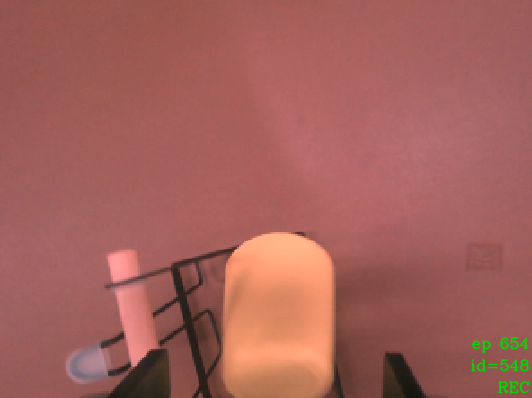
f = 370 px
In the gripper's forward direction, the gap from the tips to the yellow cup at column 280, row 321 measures 2cm.
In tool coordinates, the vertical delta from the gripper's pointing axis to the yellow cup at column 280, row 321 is 1cm up.
